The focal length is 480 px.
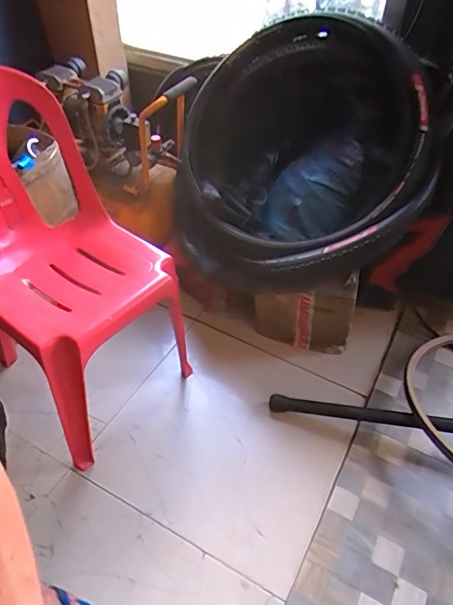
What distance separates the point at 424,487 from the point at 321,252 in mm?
632

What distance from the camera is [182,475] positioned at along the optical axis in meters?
1.23

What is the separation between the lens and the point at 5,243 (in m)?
1.13

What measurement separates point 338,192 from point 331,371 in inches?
20.61

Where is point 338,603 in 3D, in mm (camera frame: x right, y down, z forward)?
(235, 631, 1014)

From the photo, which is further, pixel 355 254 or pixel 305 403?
pixel 305 403

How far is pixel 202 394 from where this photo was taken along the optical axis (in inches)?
54.48

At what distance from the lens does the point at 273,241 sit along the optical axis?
130.3 centimetres

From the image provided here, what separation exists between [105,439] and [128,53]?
127.8cm

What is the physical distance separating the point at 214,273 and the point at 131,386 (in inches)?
15.77

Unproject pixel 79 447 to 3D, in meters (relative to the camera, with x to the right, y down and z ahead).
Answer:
(-0.356, 0.351, 1.177)

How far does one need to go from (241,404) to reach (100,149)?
886 millimetres

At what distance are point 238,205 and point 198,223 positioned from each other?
0.13 m

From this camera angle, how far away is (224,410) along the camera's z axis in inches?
53.28

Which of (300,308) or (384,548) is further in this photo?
(300,308)

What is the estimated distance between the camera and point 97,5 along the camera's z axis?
1457 mm

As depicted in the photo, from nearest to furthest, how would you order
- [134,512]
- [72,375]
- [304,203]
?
[72,375], [134,512], [304,203]

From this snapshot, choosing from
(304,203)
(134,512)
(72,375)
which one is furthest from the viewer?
(304,203)

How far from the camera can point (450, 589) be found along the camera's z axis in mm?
1041

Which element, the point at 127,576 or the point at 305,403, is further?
the point at 305,403

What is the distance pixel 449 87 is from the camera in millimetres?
1238

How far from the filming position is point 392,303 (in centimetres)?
155.2

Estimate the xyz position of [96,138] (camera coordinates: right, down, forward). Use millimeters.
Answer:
(-398, -502, 1488)
